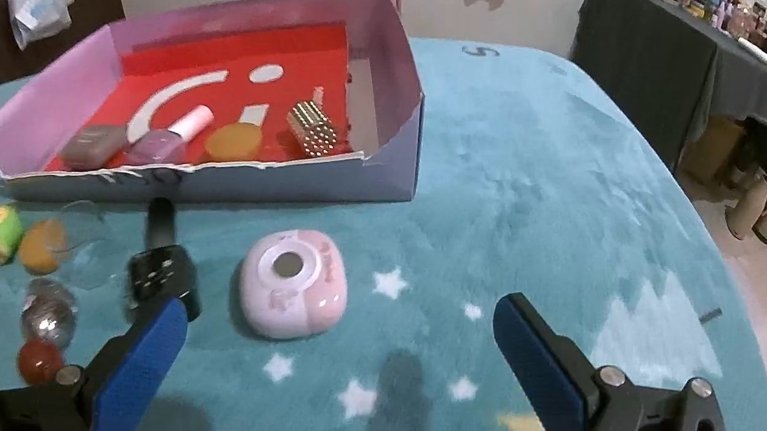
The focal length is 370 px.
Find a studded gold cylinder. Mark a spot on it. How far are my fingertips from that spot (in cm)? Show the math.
Where the fingertips would meet: pixel (341, 292), depth ≈ 12.9 cm
Studded gold cylinder: pixel (308, 122), depth ≈ 22.9 cm
Forward = object depth − fingertip depth = 22.9 − 12.9 = 10.0 cm
Right of the fingertips ≈ -2.0 cm
Down from the fingertips ≈ -7.8 cm
Total distance = √(forward² + right² + down²) = √(10.0² + (-2.0)² + (-7.8)²) = 12.8 cm
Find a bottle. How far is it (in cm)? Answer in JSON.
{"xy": [160, 147], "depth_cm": 22.5}
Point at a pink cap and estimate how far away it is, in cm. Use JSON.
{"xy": [197, 120], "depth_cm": 26.3}
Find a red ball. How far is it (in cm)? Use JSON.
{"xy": [38, 359], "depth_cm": 11.6}
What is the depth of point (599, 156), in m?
0.24
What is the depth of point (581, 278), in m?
0.16
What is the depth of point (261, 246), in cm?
16.4
